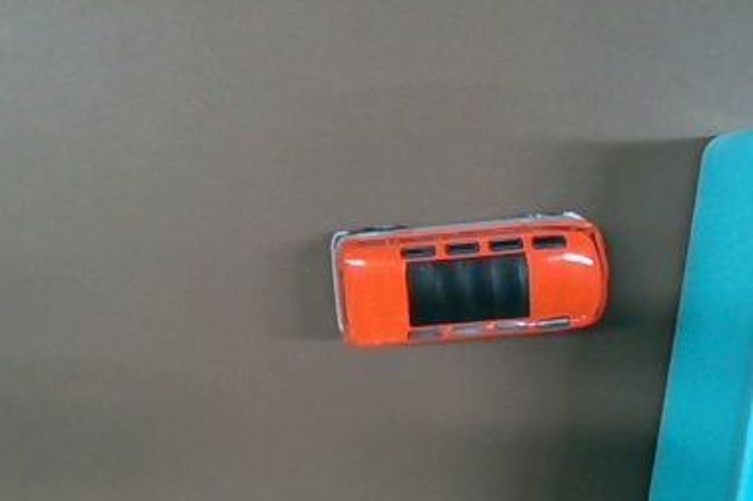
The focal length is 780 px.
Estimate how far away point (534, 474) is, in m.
0.38
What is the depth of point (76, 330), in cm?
37.4
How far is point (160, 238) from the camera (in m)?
0.37
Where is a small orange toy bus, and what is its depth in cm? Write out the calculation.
Location: (532, 272)
Edge pixels: (336, 289), (607, 269)
Size in the image = √((607 − 336)² + (289 − 269)²) = 272 px
Actual size ≈ 11.5 cm
Depth = focal length × actual size / size in the image = 780 × 11.5 / 272 = 33.0 cm
